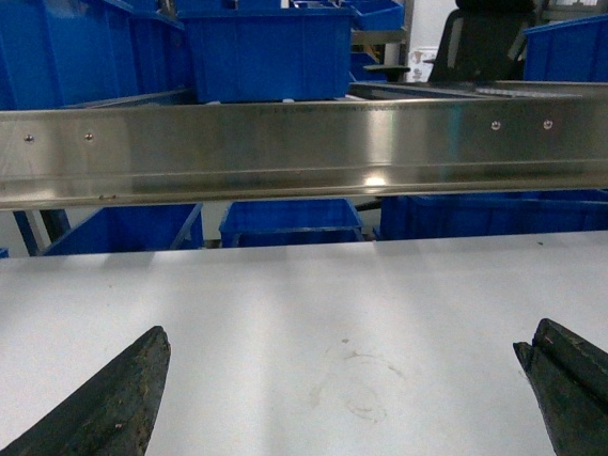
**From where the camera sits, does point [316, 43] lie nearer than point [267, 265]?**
no

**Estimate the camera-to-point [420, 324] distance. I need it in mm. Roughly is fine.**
408 mm

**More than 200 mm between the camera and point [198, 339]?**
yes

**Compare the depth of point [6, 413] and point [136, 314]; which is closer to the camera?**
point [6, 413]

